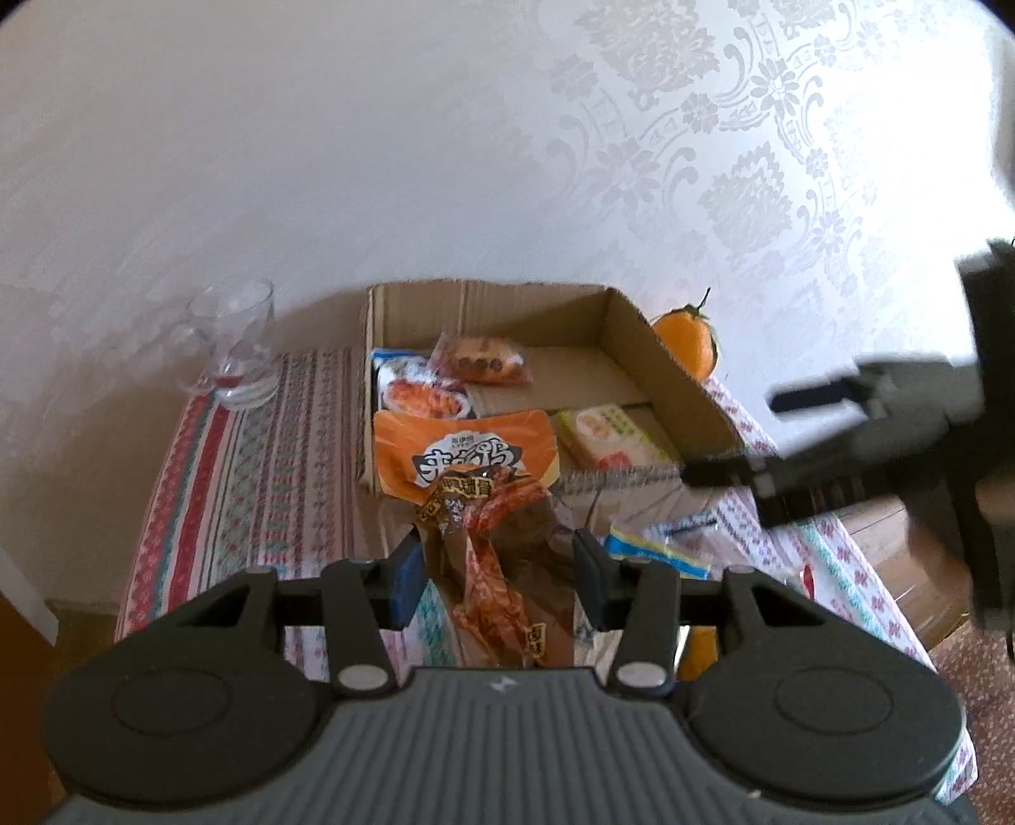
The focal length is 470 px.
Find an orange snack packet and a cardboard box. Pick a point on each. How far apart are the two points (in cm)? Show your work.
Orange snack packet: at (413, 450), depth ≈ 16.9 cm
Cardboard box: at (594, 350), depth ≈ 49.1 cm
Offset in the image plane ≈ 16.0 cm
Depth offset = 49.1 - 16.9 = 32.2 cm
Total distance = sqrt(offset in the image plane^2 + depth offset^2) = sqrt(16.0^2 + 32.2^2) = 36.0 cm
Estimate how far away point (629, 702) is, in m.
0.05
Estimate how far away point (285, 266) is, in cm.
38.3
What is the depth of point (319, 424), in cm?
37.1
